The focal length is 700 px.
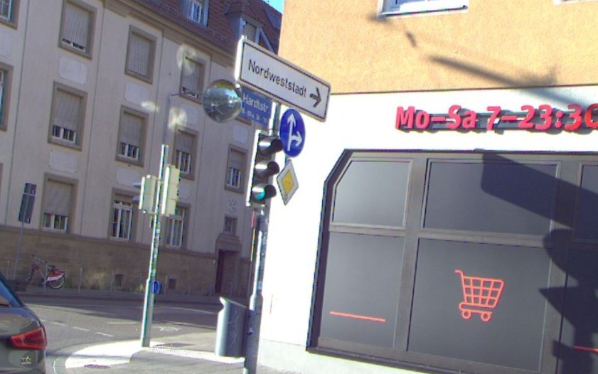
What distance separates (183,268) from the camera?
109 feet

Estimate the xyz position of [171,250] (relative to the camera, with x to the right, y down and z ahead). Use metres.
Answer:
(-5.91, 2.88, 32.78)

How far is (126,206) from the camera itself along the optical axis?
30814mm

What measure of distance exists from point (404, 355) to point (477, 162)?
2.73 m

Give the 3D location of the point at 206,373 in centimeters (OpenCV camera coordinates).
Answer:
(-132, 255, 979)

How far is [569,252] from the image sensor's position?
342 inches

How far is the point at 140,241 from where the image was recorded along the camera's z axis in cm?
3110

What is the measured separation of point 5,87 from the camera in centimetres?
2596

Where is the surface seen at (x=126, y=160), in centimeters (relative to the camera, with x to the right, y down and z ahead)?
(-735, -105, 3082)

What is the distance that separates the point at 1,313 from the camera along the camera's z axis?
4149 mm

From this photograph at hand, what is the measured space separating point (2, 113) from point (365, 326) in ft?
65.9

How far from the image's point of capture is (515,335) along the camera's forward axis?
885 centimetres

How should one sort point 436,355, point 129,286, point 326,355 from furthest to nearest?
point 129,286, point 326,355, point 436,355

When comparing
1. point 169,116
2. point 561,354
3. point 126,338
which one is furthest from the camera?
point 169,116

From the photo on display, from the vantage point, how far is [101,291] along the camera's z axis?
29.2 metres

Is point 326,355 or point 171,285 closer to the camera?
point 326,355

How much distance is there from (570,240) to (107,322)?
1168 centimetres

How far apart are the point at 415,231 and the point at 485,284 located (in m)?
1.23

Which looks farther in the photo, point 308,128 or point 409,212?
point 308,128

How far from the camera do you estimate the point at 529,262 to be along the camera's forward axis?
29.3 ft

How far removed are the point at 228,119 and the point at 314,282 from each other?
10.8ft

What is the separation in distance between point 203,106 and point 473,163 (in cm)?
372

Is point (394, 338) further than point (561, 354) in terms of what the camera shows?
Yes
